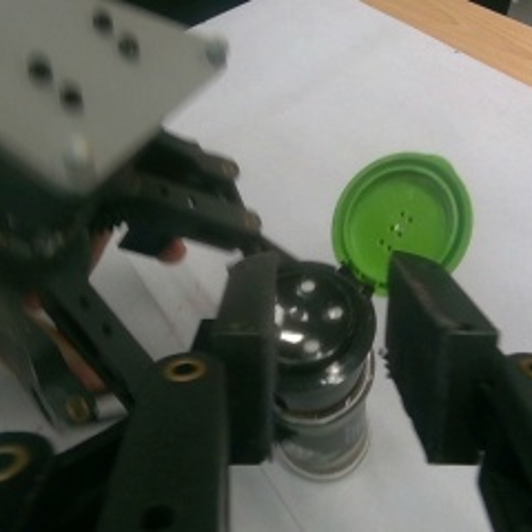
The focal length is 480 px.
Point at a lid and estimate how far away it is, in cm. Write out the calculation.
Location: (402, 207)
Edges: (333, 244), (467, 195)
Size in the image = sqrt((467 - 333)^2 + (244 - 195)^2) = 143 px
Actual size: about 3.9 cm
Depth = focal length * actual size / size in the image = 480 * 3.9 / 143 = 13.1 cm
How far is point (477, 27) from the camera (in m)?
0.414
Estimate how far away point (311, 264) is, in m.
0.139
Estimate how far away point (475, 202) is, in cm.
28.2
